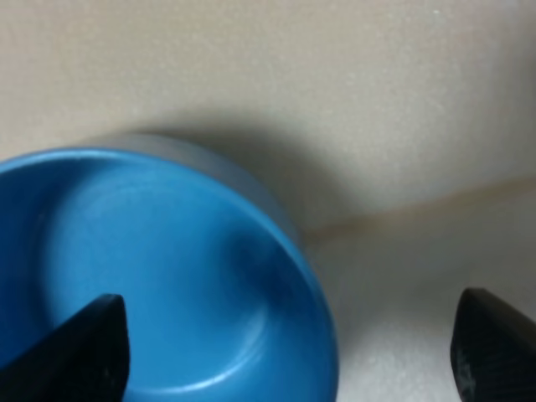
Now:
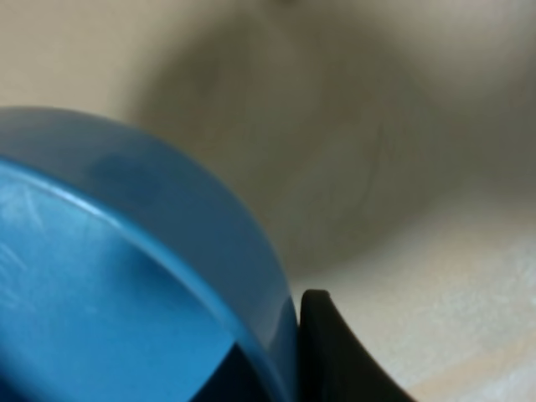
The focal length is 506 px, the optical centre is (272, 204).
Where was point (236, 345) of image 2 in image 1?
on the gripper
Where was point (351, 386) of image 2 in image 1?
on the gripper
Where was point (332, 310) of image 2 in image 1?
on the gripper
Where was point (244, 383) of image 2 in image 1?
on the gripper
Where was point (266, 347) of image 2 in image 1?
on the gripper
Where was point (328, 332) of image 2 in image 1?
on the gripper
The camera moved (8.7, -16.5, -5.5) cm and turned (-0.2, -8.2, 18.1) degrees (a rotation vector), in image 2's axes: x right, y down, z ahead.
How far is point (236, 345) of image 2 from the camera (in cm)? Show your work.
Match in image 1: it moves with the camera, so can't triangulate
Depth by eye ≈ 9.5 cm
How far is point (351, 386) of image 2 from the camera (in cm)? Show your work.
Match in image 1: it moves with the camera, so can't triangulate
Depth by eye ≈ 8.1 cm
